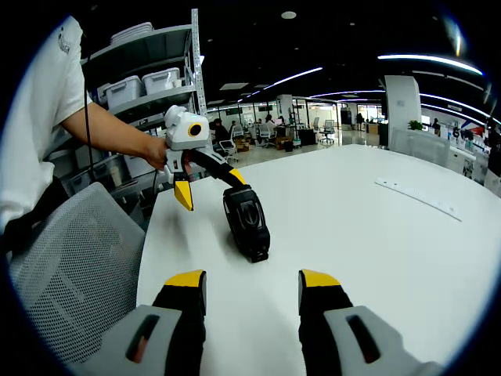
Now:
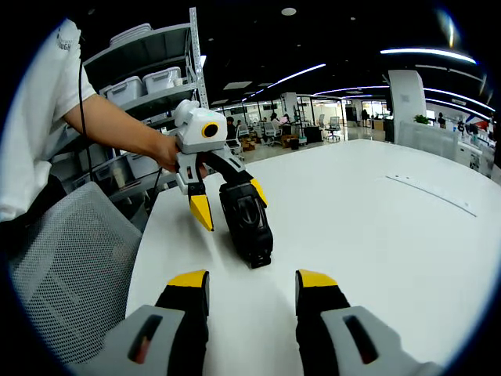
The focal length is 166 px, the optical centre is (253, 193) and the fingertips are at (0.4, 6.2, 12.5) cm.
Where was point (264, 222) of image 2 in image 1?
[262, 222]
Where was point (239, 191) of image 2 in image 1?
[242, 196]
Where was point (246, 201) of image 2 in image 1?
[248, 205]
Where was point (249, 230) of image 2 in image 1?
[250, 230]
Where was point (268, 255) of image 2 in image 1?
[265, 251]
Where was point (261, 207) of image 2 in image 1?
[260, 210]
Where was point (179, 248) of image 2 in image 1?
[184, 247]
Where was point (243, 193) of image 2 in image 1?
[245, 198]
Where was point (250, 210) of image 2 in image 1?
[252, 212]
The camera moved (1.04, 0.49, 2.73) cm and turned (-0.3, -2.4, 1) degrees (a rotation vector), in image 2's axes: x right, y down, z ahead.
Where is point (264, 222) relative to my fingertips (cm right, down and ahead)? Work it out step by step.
Match in image 1: (262, 222)
Lens distortion: small
With the camera's turn undone = (262, 222) rotated by (0.3, 2.4, -1) degrees = (269, 221)
Parallax in x = 269 − 264 = 5 px, too small to triangulate
Depth ≈ 18.7 cm
Right of the camera = (x − centre x) × depth / focal length = (264 − 253) × 18.7 / 166 = 1.2 cm
Down from the camera = (y − centre y) × depth / focal length = (222 − 193) × 18.7 / 166 = 3.3 cm
From the fingertips = (right, down, depth) − fingertips = (1.2, 3.3, 18.7) − (0.4, 6.2, 12.5) = (0.8, -2.9, 6.2) cm
If I closed now, would that point be between the fingertips? no
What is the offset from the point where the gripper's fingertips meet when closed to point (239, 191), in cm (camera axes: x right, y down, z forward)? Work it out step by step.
Match in image 1: (242, 196)
Lens distortion: small
With the camera's turn undone = (242, 196) rotated by (0.3, 2.4, -1) degrees = (249, 195)
Parallax in x = 249 − 239 = 10 px
Pixels from centre = 249 − 253 = -4 px
Depth = (focal length × move right − pixels from centre × move ahead) / parallax = (166 × 1.04 − (-4) × 2.73) / 10 = (172.64 − (-10.92)) / 10 = 183.56 / 10 = 18.4 cm
Right of the camera = (x − centre x) × depth / focal length = (239 − 253) × 18.4 / 166 = -1.6 cm
Down from the camera = (y − centre y) × depth / focal length = (191 − 193) × 18.4 / 166 = -0.2 cm
From the fingertips = (right, down, depth) − fingertips = (-1.6, -0.2, 18.4) − (0.4, 6.2, 12.5) = (-2.0, -6.4, 5.9) cm
If I closed now, would that point be between the fingertips? no
